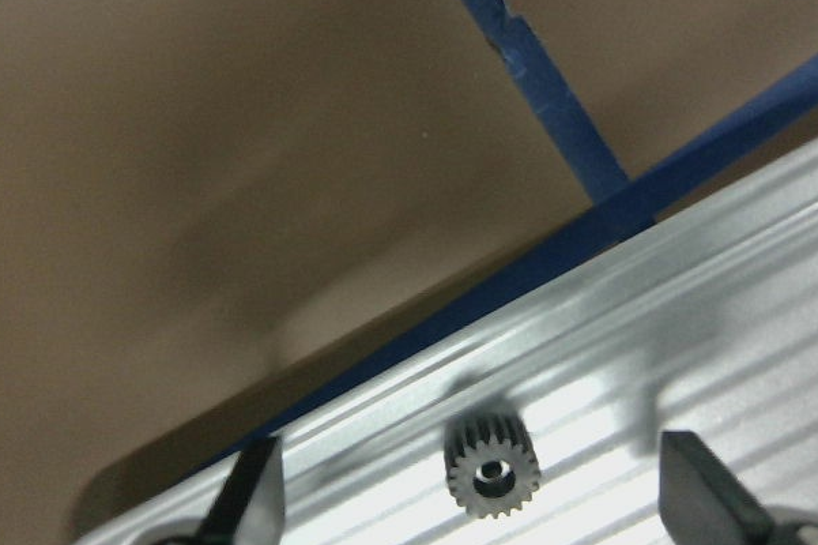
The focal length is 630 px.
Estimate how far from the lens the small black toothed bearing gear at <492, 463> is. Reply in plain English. The depth of the small black toothed bearing gear at <492, 463> is 15 cm.
